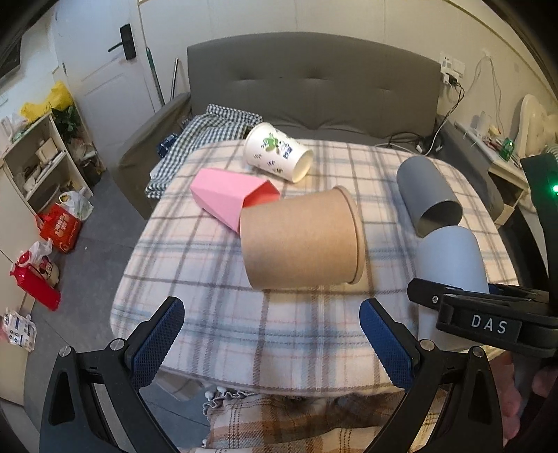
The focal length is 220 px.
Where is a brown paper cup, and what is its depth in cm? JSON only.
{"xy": [307, 239], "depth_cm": 14.7}
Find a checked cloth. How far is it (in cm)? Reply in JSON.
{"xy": [299, 342], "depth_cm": 17.0}
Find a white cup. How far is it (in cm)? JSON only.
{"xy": [270, 150], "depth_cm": 26.5}
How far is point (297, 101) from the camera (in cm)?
76.7
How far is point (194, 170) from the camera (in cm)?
33.1
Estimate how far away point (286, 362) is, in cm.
15.9
